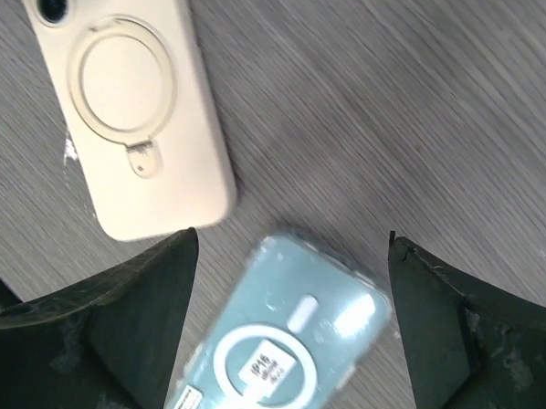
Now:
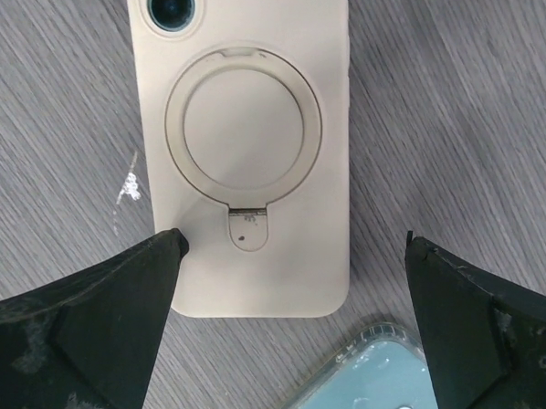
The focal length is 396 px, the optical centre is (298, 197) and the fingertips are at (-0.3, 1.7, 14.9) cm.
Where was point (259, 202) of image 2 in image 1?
[145, 137]
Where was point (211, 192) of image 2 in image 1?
[111, 136]
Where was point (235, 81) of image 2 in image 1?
[107, 48]
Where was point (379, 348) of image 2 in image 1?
[273, 246]
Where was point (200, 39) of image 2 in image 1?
[77, 23]
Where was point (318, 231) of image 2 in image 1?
[192, 150]
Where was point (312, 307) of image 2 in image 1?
[206, 216]
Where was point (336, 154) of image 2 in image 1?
[189, 84]
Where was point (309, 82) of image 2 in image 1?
[155, 33]
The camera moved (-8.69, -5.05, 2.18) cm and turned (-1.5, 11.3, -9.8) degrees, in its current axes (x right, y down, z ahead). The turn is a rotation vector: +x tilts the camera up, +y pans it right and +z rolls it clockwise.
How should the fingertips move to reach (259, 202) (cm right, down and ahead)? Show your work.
Match in image 1: (145, 137)
Lens distortion: small
Corrected for the turn = (145, 137) rotated by (1.5, -11.3, 9.8) degrees = (61, 85)
Shift in x = 61 - 259 = -198 px
Pixels from centre = 61 - 298 = -237 px
Depth = (focal length × move right - pixels from centre × move ahead) / shift = (396 × (-8.69) - (-237) × 2.18) / (-198) = (-3441.24 - (-516.66)) / (-198) = -2924.58 / (-198) = 14.8 cm
Right of the camera = (x - centre x) × depth / focal length = (259 - 298) × 14.8 / 396 = -1.5 cm
Down from the camera = (y - centre y) × depth / focal length = (202 - 197) × 14.8 / 396 = 0.2 cm
From the fingertips = (right, down, depth) - fingertips = (-1.5, 0.2, 14.8) - (-0.3, 1.7, 14.9) = (-1.2, -1.5, -0.1) cm
Would the fingertips close on that exact spot? maybe
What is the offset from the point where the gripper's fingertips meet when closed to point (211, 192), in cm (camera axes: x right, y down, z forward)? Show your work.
Match in image 1: (111, 136)
Lens distortion: small
Corrected for the turn = (111, 136) rotated by (1.5, -11.3, 9.8) degrees = (20, 75)
Shift in x = 20 - 211 = -191 px
Pixels from centre = 20 - 298 = -278 px
Depth = (focal length × move right - pixels from centre × move ahead) / shift = (396 × (-8.69) - (-278) × 2.18) / (-191) = (-3441.24 - (-606.04)) / (-191) = -2835.2 / (-191) = 14.8 cm
Right of the camera = (x - centre x) × depth / focal length = (211 - 298) × 14.8 / 396 = -3.3 cm
Down from the camera = (y - centre y) × depth / focal length = (192 - 197) × 14.8 / 396 = -0.2 cm
From the fingertips = (right, down, depth) - fingertips = (-3.3, -0.2, 14.8) - (-0.3, 1.7, 14.9) = (-3.0, -1.9, -0.1) cm
Would the fingertips close on that exact spot? maybe
